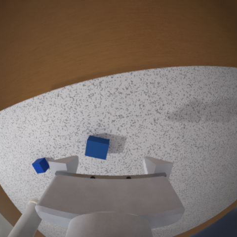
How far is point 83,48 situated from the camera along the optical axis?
0.987 m

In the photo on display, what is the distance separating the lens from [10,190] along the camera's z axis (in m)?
0.303

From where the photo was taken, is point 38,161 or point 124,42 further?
point 124,42

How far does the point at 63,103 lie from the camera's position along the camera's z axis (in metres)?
0.248

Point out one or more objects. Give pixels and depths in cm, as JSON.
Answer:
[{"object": "block", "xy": [97, 147], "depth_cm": 24.0}]

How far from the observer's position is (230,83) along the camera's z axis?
0.256m

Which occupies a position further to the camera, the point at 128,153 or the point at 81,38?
the point at 81,38

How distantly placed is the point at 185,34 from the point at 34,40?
177.4 centimetres

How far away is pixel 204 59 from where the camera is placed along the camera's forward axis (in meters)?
1.051

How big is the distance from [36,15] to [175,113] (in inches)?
72.57

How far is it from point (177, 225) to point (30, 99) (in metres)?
0.824

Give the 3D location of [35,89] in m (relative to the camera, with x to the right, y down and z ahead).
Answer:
(-0.890, -0.323, 1.034)

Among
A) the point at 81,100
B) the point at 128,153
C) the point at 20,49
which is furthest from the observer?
the point at 20,49

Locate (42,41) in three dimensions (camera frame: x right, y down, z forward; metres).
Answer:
(-0.825, -0.868, 0.929)

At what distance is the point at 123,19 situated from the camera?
93.9cm

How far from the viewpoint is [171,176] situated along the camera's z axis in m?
0.302

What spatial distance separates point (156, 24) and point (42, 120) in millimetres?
1387

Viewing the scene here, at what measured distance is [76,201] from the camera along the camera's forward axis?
6.8cm
